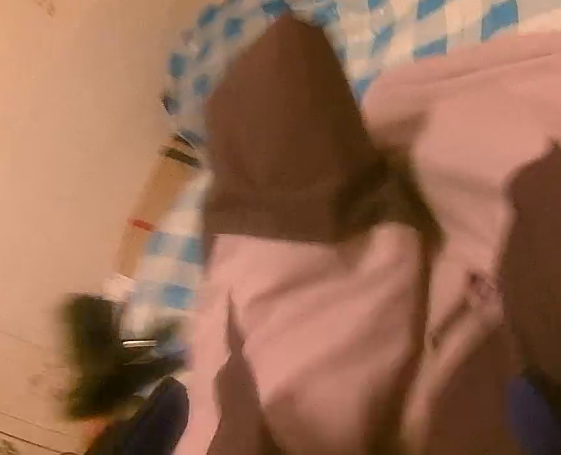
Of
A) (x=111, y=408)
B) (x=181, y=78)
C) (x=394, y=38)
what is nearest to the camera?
(x=111, y=408)

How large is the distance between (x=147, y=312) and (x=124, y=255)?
9.98 inches

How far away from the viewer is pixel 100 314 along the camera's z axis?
348 millimetres

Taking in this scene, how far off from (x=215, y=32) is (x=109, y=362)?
0.761m

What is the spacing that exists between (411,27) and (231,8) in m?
0.483

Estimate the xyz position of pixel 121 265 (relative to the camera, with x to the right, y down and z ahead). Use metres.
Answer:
(-0.423, 0.089, 0.968)

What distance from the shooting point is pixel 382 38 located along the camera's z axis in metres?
0.548

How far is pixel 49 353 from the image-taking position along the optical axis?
974 mm

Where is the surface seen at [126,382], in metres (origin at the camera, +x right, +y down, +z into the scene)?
(-0.148, 0.138, 0.324)

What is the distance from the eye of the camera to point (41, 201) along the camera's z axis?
38.15 inches

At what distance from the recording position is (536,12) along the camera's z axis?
0.959 feet

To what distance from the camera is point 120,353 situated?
32.6cm

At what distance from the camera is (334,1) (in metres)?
0.648

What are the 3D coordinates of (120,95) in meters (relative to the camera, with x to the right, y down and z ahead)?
(-0.486, -0.398, 1.053)

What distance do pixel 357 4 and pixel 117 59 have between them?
2.547ft

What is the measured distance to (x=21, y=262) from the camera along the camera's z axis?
37.20 inches

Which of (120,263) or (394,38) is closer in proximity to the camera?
(394,38)

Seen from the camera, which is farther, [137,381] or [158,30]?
[158,30]

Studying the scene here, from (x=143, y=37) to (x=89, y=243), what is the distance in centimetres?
64.3

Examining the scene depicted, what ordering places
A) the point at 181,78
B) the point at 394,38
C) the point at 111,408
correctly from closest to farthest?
the point at 111,408, the point at 394,38, the point at 181,78

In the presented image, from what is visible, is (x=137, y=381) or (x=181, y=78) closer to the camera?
(x=137, y=381)

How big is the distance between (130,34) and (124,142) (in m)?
0.360

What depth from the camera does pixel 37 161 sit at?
968mm
